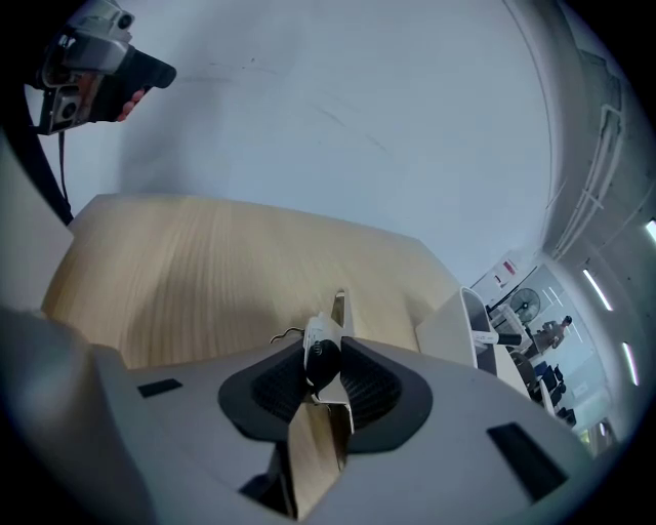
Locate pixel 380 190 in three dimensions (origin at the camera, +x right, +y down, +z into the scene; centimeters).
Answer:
(20.1, -26.1, 52.5)

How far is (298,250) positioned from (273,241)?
1.51 inches

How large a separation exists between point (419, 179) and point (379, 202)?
19.1 centimetres

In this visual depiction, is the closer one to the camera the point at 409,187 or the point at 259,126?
the point at 259,126

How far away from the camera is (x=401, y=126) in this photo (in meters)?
0.370

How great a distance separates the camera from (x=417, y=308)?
0.250 meters

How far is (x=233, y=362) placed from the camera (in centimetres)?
6.0

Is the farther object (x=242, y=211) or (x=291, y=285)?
(x=242, y=211)

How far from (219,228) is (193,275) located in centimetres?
8.2

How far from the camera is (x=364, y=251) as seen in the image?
12.27 inches

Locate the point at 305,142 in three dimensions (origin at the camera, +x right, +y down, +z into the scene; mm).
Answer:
(-57, -337, 374)

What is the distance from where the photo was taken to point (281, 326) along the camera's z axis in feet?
0.426

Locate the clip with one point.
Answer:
[320,353]

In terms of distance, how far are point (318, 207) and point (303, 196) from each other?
0.066 m

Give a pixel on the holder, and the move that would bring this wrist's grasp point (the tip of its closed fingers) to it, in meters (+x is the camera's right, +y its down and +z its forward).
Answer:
(460, 326), offset (0.162, 0.023, 0.031)

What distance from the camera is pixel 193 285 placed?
11.4 cm

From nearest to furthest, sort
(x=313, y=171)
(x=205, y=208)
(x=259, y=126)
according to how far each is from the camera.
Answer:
(x=205, y=208)
(x=259, y=126)
(x=313, y=171)

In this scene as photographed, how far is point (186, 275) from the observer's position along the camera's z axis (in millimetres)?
116

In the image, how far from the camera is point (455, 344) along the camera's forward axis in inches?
5.26
